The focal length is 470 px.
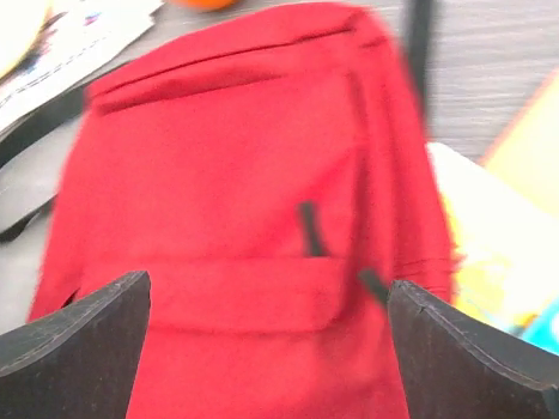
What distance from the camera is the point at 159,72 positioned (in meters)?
0.404

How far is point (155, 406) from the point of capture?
0.331 m

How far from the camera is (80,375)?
0.320 ft

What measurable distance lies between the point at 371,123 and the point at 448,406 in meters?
0.254

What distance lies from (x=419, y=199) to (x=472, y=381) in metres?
0.223

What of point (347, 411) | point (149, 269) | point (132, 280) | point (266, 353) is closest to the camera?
point (132, 280)

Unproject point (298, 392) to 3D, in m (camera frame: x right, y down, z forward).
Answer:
(0.012, 0.118, 0.298)

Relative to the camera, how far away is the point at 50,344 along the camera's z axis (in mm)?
88

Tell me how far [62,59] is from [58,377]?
546 millimetres

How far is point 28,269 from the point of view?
46.3 cm

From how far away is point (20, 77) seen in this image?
1.845 ft

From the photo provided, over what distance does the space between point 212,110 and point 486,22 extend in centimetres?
23.5

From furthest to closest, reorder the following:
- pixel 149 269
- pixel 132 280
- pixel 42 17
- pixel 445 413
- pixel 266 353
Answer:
pixel 42 17 > pixel 149 269 > pixel 266 353 > pixel 132 280 > pixel 445 413

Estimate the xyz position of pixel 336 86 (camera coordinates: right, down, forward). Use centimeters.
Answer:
(4.2, -8.9, 34.8)

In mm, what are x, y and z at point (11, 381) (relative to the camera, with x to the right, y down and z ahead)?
(-42, 27, 72)

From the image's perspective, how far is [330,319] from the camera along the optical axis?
0.295 metres

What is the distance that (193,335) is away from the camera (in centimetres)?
34.7

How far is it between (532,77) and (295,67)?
0.594ft

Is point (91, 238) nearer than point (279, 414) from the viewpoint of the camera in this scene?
No

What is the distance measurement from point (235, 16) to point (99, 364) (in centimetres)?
44.1

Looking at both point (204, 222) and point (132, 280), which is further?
point (204, 222)

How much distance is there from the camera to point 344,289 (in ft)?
0.976

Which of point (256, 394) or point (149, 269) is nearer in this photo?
point (256, 394)
